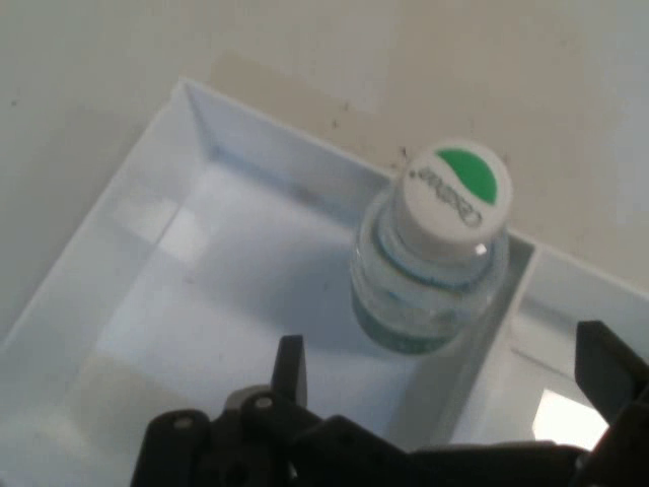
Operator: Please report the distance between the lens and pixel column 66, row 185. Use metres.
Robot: 0.397 m
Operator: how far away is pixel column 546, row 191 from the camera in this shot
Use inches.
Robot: 15.5 in
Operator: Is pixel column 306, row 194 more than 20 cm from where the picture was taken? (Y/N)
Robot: Y
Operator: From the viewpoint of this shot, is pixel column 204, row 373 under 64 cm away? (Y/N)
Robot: Y
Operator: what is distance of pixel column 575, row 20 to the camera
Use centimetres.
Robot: 43.5 cm
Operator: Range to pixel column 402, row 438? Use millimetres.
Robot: 340 mm
